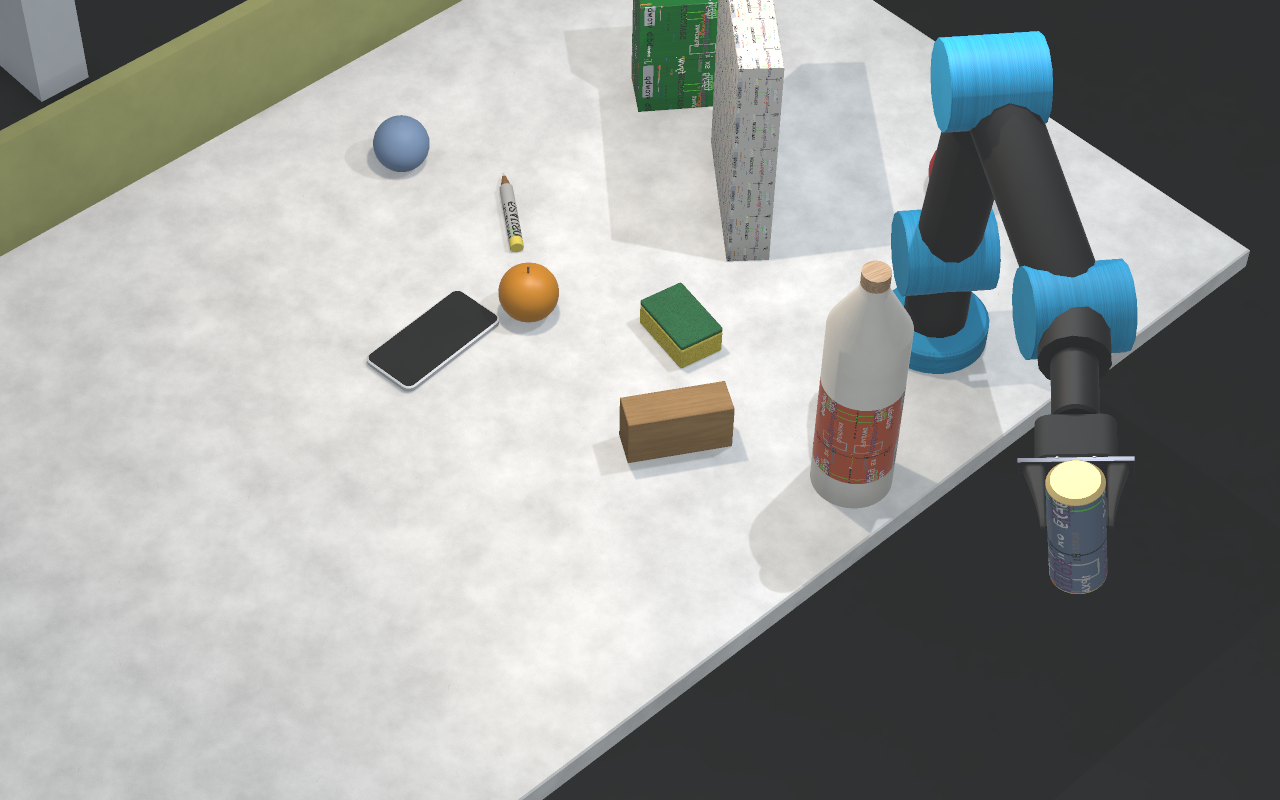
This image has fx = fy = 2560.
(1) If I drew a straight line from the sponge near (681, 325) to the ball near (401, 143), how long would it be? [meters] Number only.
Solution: 0.4
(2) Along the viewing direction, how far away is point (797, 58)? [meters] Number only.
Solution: 3.2
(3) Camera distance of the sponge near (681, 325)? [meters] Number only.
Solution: 2.8
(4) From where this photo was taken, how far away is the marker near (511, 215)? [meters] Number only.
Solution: 3.0
